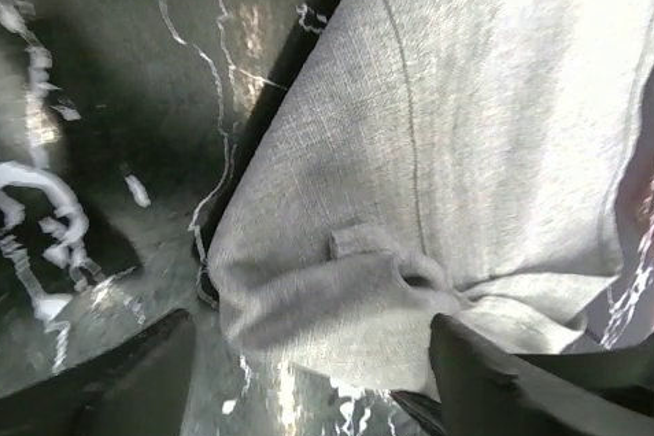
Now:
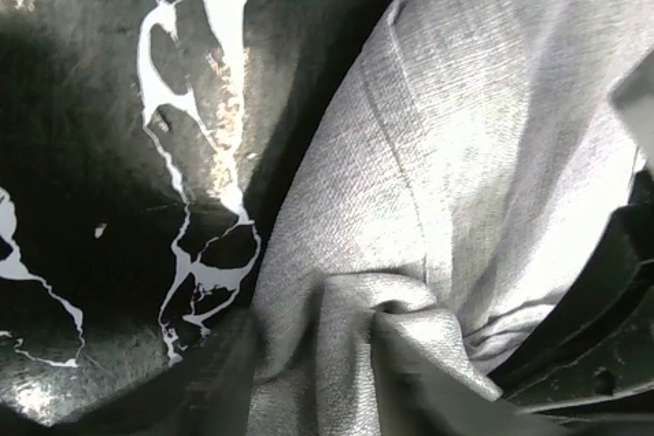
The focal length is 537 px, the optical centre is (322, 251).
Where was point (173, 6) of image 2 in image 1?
out of view
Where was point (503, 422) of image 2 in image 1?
on the gripper
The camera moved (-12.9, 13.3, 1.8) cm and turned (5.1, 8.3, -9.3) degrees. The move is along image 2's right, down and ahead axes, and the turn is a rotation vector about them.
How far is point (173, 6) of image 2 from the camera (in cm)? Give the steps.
In image 1: out of view, so can't triangulate
Depth ≈ 10.3 cm
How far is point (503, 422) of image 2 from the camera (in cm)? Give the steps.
In image 1: it moves with the camera, so can't triangulate
Depth ≈ 7.4 cm
